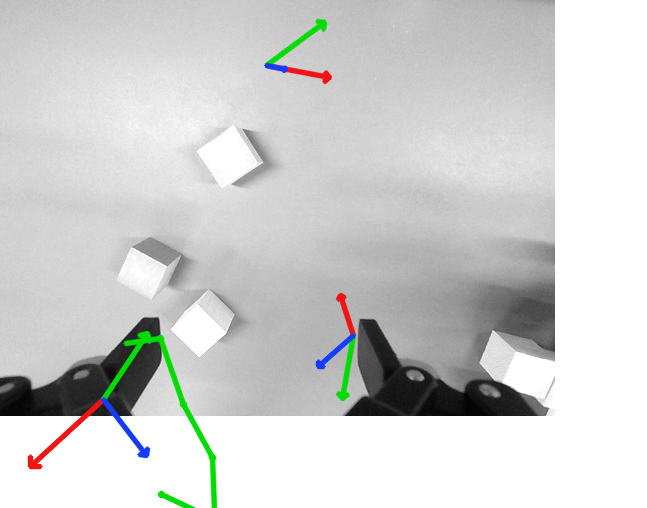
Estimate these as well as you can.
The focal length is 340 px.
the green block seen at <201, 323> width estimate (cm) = 8.3
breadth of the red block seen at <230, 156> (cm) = 6.6
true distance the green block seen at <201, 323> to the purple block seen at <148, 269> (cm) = 11.0
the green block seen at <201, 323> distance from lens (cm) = 48.9
